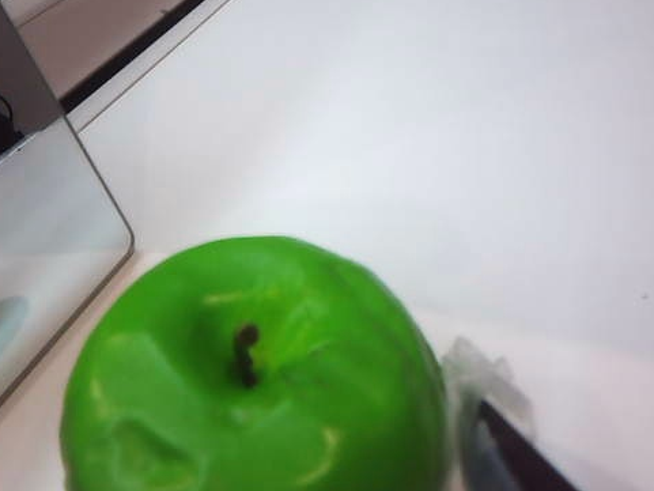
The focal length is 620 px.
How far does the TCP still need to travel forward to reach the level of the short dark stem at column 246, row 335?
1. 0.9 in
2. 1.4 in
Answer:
1. 0.9 in
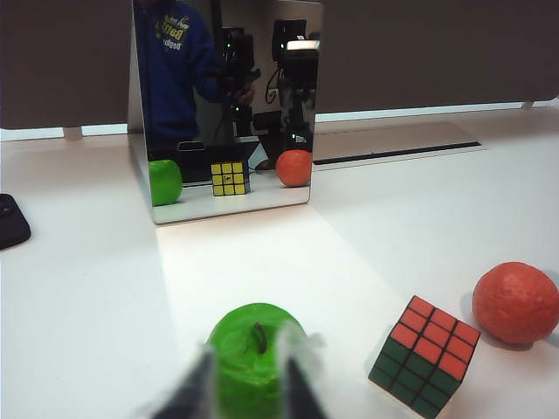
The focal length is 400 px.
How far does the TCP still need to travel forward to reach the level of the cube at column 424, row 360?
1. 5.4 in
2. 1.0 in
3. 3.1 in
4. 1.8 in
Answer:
1. 5.4 in
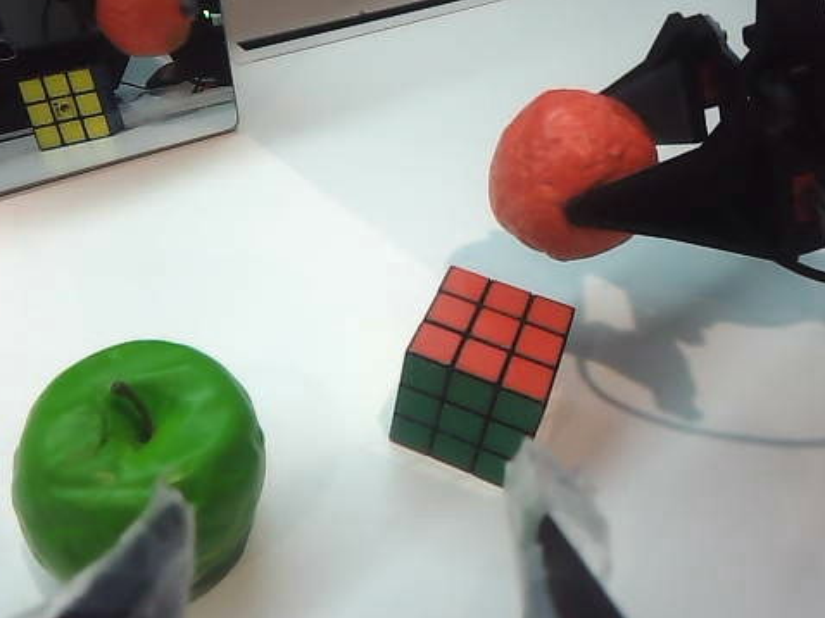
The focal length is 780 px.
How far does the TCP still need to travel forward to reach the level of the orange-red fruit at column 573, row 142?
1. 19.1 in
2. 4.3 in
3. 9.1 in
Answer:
3. 9.1 in
